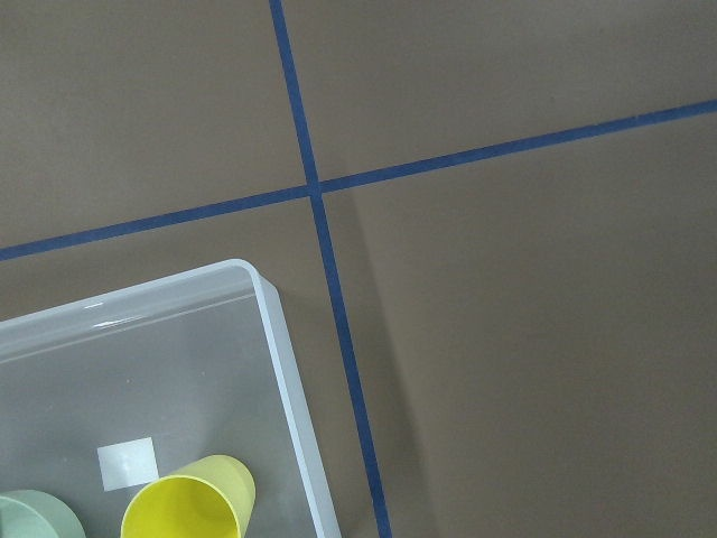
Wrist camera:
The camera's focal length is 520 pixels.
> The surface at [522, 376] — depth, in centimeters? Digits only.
40.8
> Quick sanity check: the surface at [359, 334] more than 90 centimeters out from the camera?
nope
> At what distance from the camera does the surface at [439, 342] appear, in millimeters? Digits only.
412
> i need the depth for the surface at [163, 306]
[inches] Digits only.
16.6
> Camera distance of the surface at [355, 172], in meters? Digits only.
0.422
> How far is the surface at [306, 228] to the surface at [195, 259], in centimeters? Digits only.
9.4
